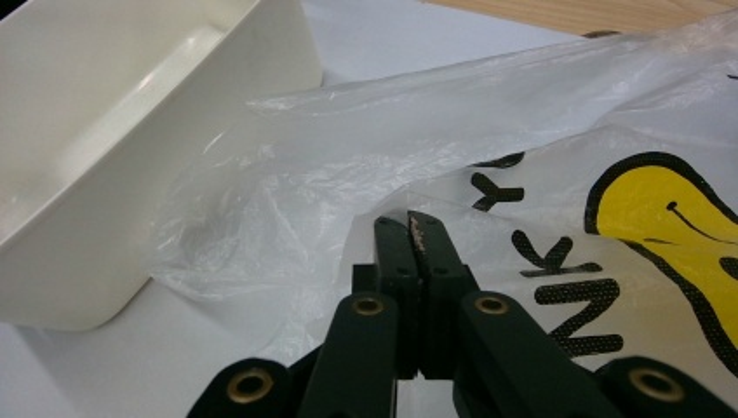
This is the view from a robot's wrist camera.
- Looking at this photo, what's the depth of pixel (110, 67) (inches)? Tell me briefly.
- From the viewpoint of this photo, pixel (110, 67) is 13.3 in away.
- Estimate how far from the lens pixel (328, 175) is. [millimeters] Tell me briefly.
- From the viewpoint of this photo, pixel (328, 175) is 254 mm away.
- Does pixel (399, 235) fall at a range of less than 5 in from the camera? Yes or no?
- yes
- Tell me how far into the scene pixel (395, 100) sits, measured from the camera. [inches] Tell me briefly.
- The camera sees pixel (395, 100) at a depth of 10.8 in.
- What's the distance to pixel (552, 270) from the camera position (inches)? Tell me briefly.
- Pixel (552, 270) lies at roughly 7.5 in from the camera.
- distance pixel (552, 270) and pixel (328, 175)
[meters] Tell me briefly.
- The actual distance between pixel (552, 270) and pixel (328, 175) is close to 0.146 m.
